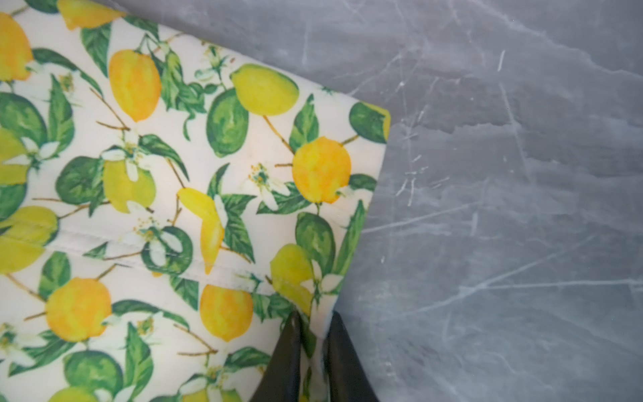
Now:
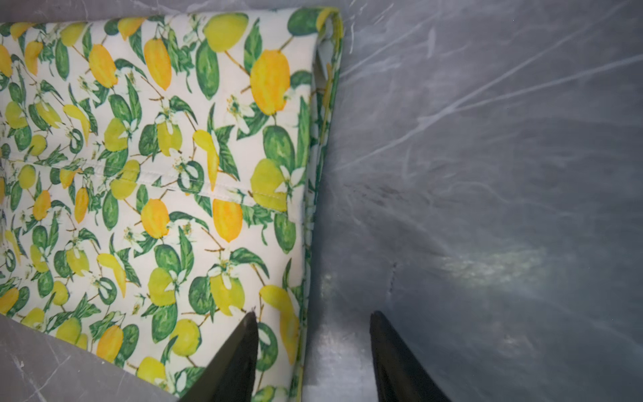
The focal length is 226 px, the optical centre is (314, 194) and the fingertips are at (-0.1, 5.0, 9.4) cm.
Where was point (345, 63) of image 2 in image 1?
[403, 213]
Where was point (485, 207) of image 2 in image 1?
[500, 376]
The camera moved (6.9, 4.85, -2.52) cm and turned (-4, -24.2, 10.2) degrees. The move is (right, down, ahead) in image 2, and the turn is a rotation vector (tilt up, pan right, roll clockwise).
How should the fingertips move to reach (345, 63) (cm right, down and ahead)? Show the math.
Same point in image 1: (403, 213)
Lens distortion: small
Without the rotation = (403, 213) rotated by (4, 24.2, -10.2) degrees = (546, 169)
Parallax in x = 546 - 345 = 201 px
Pixels from centre = 546 - 314 = 232 px
Depth = (focal length · move right - pixels from centre · move ahead) / parallax = (226 · 6.9 - 232 · (-2.52)) / 201 = (1559.4 - (-584.64)) / 201 = 2144.04 / 201 = 10.7 cm
Right of the camera ≈ 1.5 cm
Down from the camera ≈ -5.9 cm
From the fingertips = (right, down, depth) - fingertips = (1.5, -5.9, 10.7) - (-0.1, 5.0, 9.4) = (1.6, -10.9, 1.3) cm
Is that point where the fingertips would close? no
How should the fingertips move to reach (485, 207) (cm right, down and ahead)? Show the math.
Same point in image 1: (500, 376)
Lens distortion: small
Without the rotation = (500, 376) rotated by (4, 24.2, -10.2) degrees = (804, 406)
Parallax in x = 804 - 485 = 319 px
Pixels from centre = 804 - 314 = 490 px
Depth = (focal length · move right - pixels from centre · move ahead) / parallax = (226 · 6.9 - 490 · (-2.52)) / 319 = (1559.4 - (-1234.8)) / 319 = 2794.2 / 319 = 8.8 cm
Right of the camera = (x - centre x) · depth / focal length = (485 - 314) · 8.8 / 226 = 6.7 cm
Down from the camera = (y - centre y) · depth / focal length = (207 - 194) · 8.8 / 226 = 0.5 cm
From the fingertips = (right, down, depth) - fingertips = (6.7, 0.5, 8.8) - (-0.1, 5.0, 9.4) = (6.8, -4.5, -0.6) cm
Is that point where the fingertips would close? no
